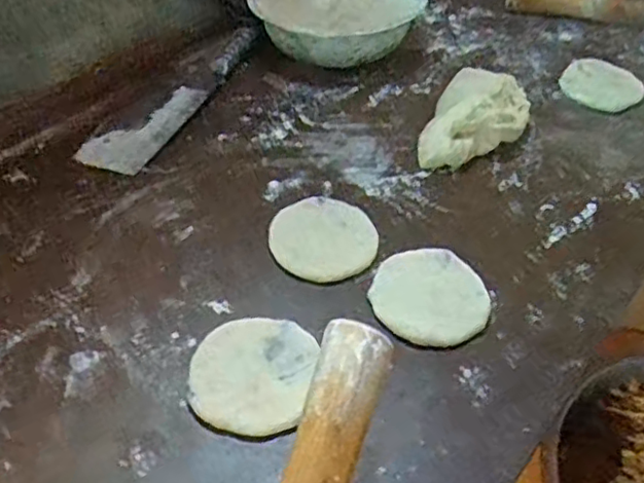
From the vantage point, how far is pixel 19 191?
67.0cm

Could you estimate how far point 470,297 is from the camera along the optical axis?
22.93 inches

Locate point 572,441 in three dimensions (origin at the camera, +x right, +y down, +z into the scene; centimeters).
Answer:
(24.2, 19.3, 64.4)

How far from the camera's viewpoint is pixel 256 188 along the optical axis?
27.32 inches

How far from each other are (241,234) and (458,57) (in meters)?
0.427

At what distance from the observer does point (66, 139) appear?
0.739 metres

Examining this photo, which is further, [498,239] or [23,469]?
[498,239]

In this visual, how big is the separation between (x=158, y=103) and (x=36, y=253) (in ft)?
0.861

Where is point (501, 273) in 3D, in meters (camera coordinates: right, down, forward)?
(0.164, 0.030, 0.610)

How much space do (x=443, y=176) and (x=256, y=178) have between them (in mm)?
201

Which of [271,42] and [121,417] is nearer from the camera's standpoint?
[121,417]

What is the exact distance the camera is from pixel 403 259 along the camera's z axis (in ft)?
2.006

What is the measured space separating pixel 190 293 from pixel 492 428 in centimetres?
27.3

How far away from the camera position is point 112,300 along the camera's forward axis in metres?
0.575

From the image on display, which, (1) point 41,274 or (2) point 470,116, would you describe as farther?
(2) point 470,116

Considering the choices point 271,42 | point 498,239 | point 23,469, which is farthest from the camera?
point 271,42

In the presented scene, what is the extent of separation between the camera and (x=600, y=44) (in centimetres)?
96.4

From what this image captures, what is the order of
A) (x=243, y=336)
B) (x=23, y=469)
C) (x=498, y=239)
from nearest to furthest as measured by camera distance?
(x=23, y=469), (x=243, y=336), (x=498, y=239)

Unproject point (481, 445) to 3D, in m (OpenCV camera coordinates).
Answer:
(0.119, 0.152, 0.496)

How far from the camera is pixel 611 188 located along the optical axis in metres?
0.715

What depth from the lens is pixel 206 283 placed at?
0.593m

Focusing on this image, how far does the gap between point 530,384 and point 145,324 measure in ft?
1.048

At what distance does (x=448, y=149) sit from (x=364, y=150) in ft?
0.304
